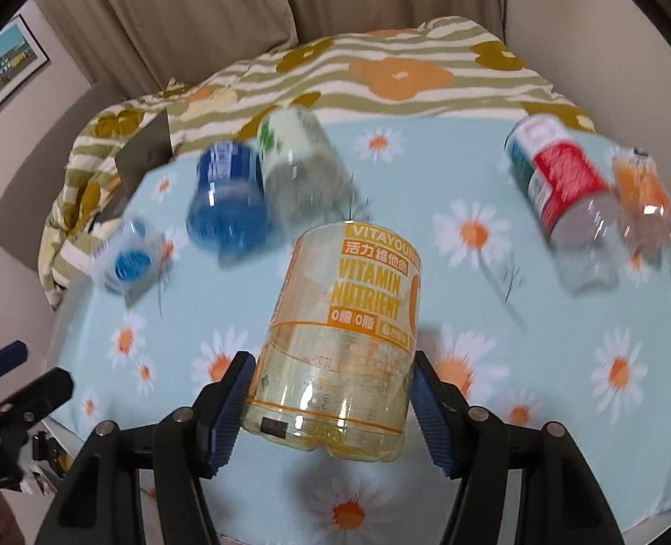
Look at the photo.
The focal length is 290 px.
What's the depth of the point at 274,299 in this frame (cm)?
About 20.2 cm.

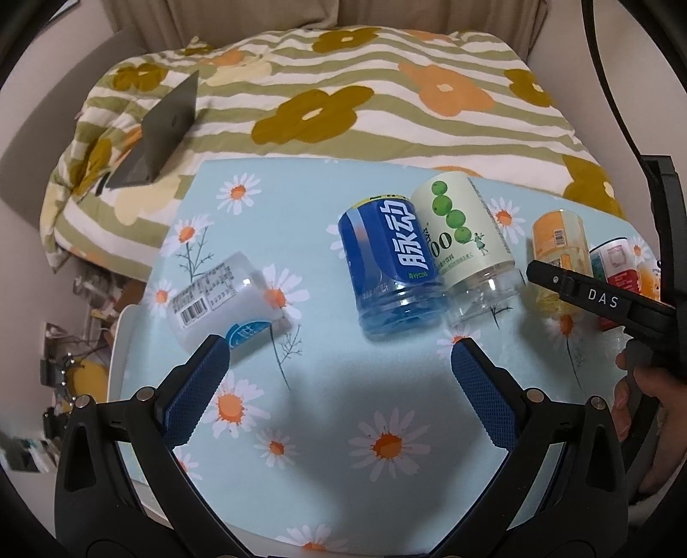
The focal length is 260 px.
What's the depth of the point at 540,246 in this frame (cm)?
About 18.6 cm.

